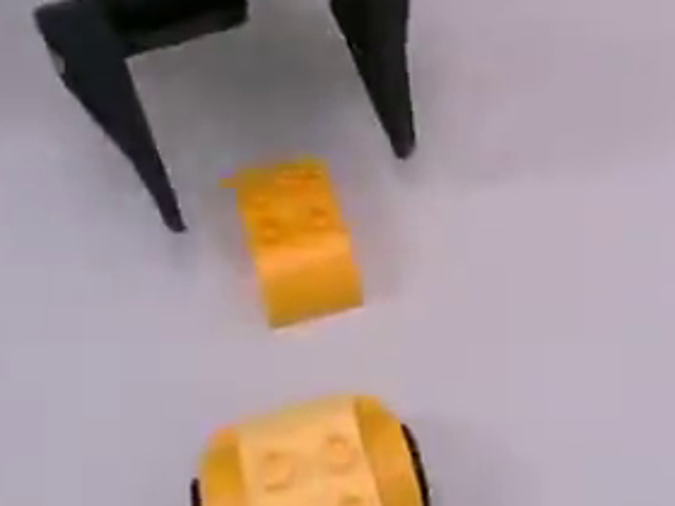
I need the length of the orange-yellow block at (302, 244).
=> 2.1 inches
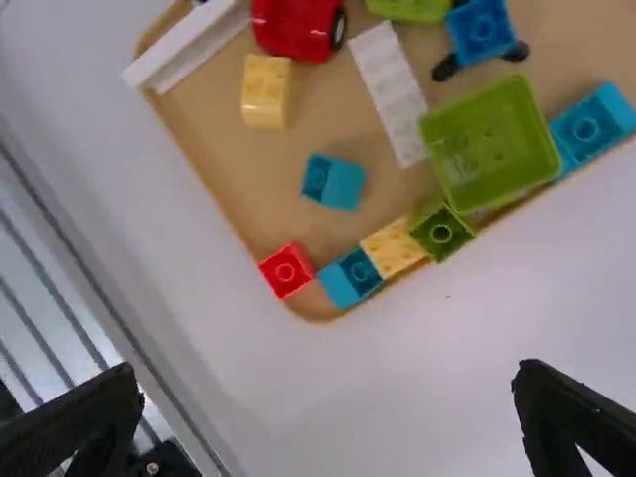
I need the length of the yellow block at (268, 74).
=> 1.9 inches
